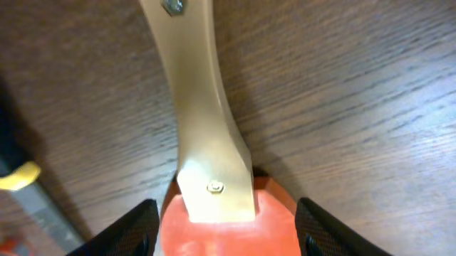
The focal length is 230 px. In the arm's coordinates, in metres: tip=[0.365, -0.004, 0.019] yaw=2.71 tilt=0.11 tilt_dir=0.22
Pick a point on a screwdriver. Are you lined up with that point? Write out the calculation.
Screwdriver: at (19, 170)
Spot straight below the gripper: (229, 187)
Gap right in the picture ≈ -0.108 m
Gap up in the picture ≈ 0.000 m
Picture right, in the arm's axes = (cos(yaw), sin(yaw)) = (cos(2.71), sin(2.71)) = (-0.908, 0.418)
Picture up, in the arm's axes = (-sin(yaw), cos(yaw)) = (-0.418, -0.908)
Move = gap right * picture right + gap up * picture up = -0.108 * (-0.908, 0.418) + 0.000 * (-0.418, -0.908) = (0.098, -0.045) m
Goal = tip + move = (0.365, -0.004) + (0.098, -0.045) = (0.463, -0.049) m
Distance to move = sqrt(0.098^2 + (-0.045)^2) = 0.108 m
Lined up (within 0.02 m)? 0.108 >= 0.02, so no
